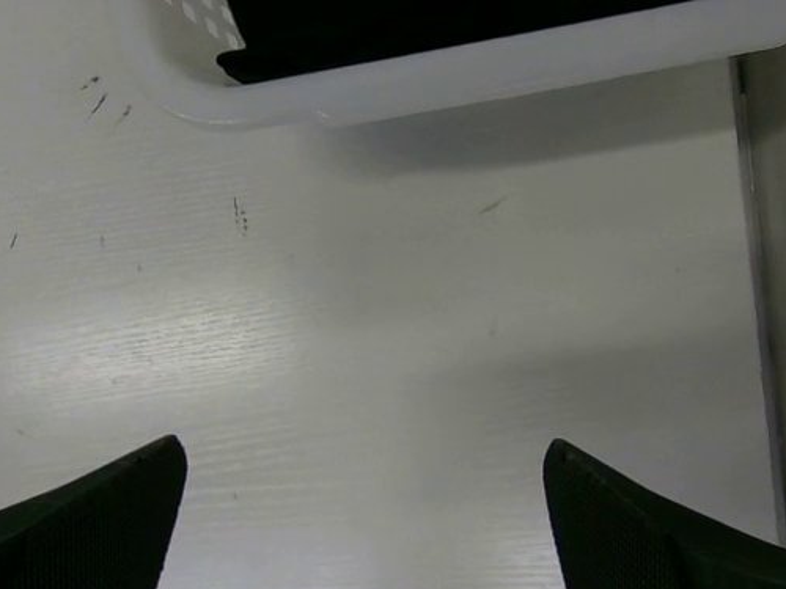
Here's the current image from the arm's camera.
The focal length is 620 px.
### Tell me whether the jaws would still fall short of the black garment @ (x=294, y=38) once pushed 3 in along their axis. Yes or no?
Yes

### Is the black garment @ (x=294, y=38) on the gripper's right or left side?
Left

